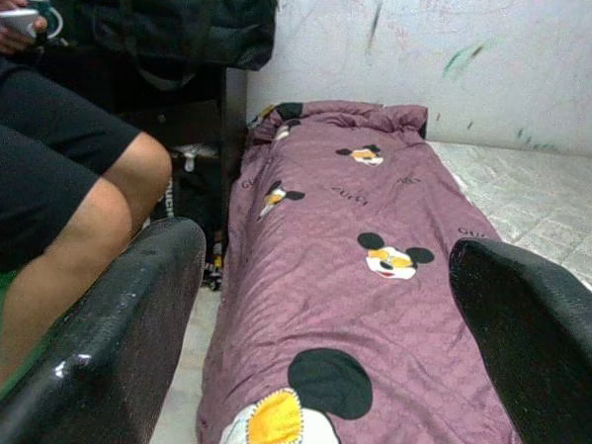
The camera is separated from the point at 205,7 by 85.2 cm.
Seen from the camera, the point at 57,140 lies at a depth of 70.1 cm.
The 3D distance between the point at 164,326 and the point at 57,140 comes to 75.2 cm.
The point at 357,376 and the point at 409,3 sit about 113.2 cm from each other.
